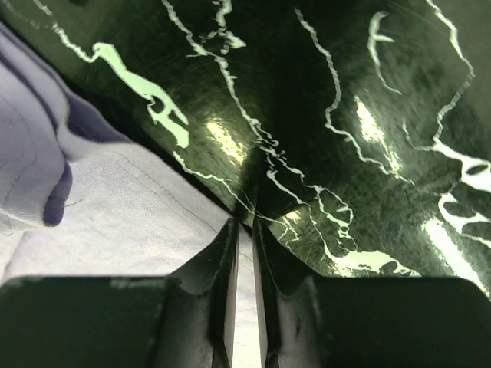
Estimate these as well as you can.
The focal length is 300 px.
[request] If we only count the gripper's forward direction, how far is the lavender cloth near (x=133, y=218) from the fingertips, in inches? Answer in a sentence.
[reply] The remaining forward travel before the fingers are even with the lavender cloth near (x=133, y=218) is 0.4 inches.
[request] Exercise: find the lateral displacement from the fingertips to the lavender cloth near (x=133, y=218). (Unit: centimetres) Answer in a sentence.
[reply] The left-right offset of the lavender cloth near (x=133, y=218) with respect to the end effector is 6.0 centimetres to the left.
